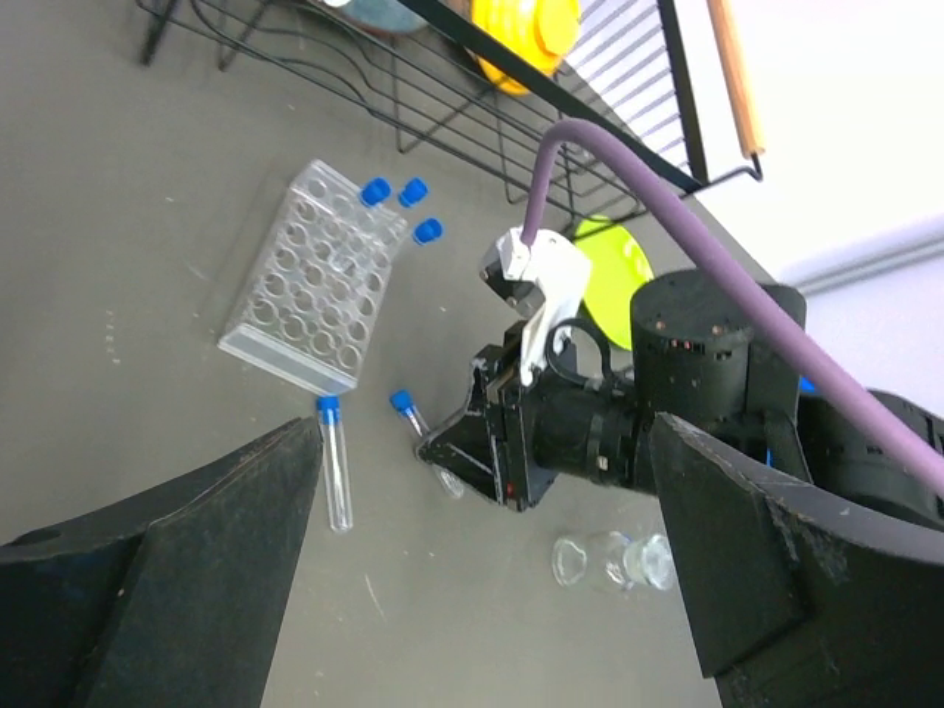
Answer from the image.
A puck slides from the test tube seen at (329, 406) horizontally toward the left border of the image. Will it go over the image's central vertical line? No.
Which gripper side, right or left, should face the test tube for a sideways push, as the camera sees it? Left.
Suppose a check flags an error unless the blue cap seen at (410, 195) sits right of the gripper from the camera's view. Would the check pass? No.
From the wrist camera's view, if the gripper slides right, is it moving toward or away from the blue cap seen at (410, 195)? Away from.
